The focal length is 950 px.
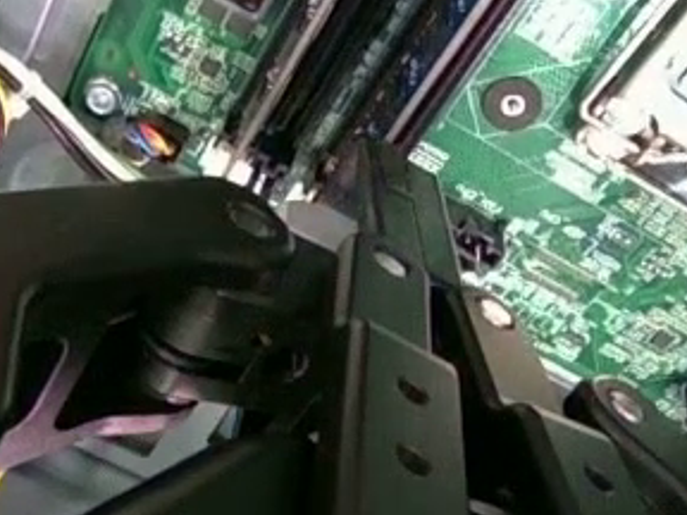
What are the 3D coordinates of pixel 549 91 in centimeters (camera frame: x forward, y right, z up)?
(19.2, 4.1, 3.3)

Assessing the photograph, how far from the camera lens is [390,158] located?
0.17 m

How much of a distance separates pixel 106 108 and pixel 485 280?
9.2 cm

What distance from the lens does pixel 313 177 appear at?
19.8 cm

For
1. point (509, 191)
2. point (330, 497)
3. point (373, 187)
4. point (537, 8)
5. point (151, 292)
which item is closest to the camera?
point (330, 497)

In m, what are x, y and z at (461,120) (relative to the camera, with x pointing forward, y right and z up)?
(0.196, 0.024, 0.028)

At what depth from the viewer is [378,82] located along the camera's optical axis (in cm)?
18.6

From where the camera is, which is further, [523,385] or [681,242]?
[681,242]

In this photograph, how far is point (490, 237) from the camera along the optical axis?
0.685 feet

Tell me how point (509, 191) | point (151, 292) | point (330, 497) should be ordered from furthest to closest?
1. point (509, 191)
2. point (151, 292)
3. point (330, 497)

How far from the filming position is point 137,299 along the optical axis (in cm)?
10.7

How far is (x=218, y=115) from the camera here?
7.90 inches

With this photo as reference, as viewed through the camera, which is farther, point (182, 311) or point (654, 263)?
point (654, 263)

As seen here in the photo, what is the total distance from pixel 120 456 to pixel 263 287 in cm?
17.4

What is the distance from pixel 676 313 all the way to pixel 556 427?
0.13 metres

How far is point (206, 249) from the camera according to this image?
0.11 metres

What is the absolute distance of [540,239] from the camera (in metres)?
0.21

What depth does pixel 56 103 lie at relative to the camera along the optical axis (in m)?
0.19

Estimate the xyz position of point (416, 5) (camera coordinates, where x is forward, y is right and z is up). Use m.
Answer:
(0.175, 0.013, 0.046)

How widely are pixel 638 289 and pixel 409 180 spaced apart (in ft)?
0.26

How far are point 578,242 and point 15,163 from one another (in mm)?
132

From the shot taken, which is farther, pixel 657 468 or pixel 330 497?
pixel 657 468
